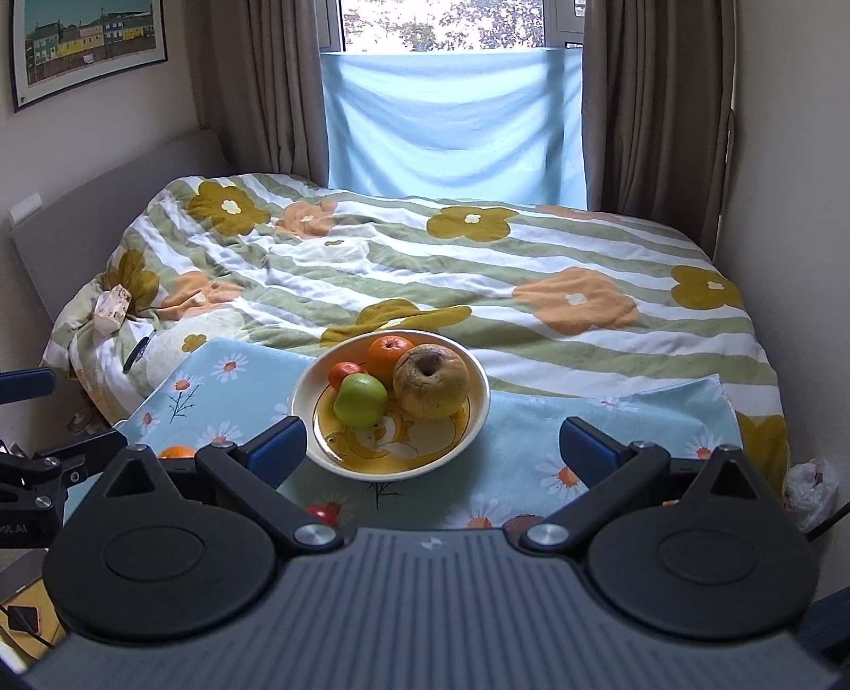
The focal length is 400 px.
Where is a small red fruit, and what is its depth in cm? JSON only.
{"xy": [340, 370], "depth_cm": 40.9}
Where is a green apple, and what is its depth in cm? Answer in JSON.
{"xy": [361, 398], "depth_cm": 36.1}
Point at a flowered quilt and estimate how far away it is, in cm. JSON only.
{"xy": [564, 303], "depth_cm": 83.5}
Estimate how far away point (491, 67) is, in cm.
128.3
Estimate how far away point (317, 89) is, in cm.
140.9
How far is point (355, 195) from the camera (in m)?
1.393
